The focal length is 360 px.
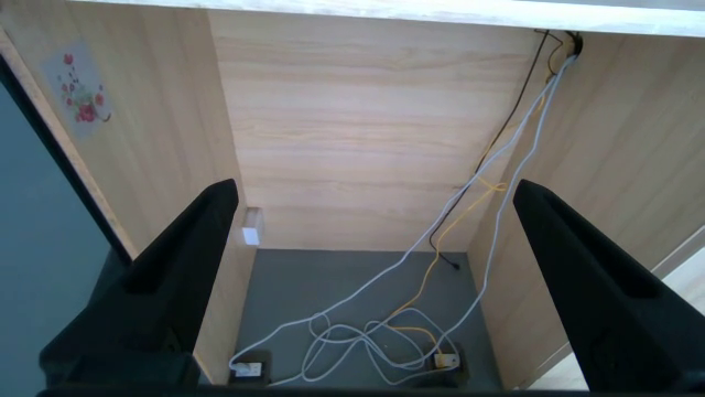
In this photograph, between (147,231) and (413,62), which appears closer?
(147,231)

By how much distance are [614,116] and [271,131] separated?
0.713 metres

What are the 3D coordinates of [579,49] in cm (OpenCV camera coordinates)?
(45.8, -32.3, 73.8)

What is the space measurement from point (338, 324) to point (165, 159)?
2.348 feet

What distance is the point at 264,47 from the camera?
753 mm

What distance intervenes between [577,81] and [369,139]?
1.523 feet

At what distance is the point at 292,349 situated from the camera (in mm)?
1043

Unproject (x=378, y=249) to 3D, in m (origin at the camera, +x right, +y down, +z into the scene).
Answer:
(0.084, 0.143, 1.251)

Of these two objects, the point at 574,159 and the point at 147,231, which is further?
the point at 574,159

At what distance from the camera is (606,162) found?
66.8cm

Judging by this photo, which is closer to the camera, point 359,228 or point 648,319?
point 648,319

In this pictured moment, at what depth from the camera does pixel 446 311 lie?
112.9 cm

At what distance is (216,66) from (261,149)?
0.232 metres

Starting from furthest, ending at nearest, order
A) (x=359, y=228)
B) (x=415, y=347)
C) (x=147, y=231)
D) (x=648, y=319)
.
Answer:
(x=359, y=228)
(x=415, y=347)
(x=147, y=231)
(x=648, y=319)

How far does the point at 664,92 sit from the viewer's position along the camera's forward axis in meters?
0.561

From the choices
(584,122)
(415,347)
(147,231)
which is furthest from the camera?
(415,347)

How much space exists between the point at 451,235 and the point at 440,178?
0.256 m

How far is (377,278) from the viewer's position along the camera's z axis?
3.880 ft

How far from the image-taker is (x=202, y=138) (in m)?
0.703

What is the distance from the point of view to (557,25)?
0.268 m

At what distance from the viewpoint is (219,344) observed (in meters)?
0.896

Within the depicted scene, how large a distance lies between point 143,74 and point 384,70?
489mm

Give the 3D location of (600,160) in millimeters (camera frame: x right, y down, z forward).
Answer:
(460, -89, 680)
